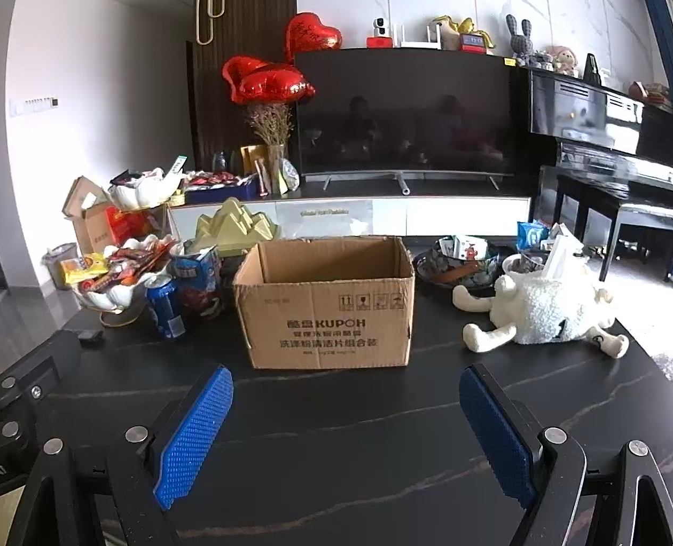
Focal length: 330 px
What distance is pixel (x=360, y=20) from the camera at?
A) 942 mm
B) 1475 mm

B

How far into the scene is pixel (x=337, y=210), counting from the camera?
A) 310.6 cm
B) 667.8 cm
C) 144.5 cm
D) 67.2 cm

D

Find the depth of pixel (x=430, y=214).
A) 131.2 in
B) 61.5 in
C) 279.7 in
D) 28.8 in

B

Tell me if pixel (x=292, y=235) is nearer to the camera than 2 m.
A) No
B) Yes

B

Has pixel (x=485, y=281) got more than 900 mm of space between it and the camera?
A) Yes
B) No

B

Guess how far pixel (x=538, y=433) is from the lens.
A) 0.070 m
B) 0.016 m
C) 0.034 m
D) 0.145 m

A

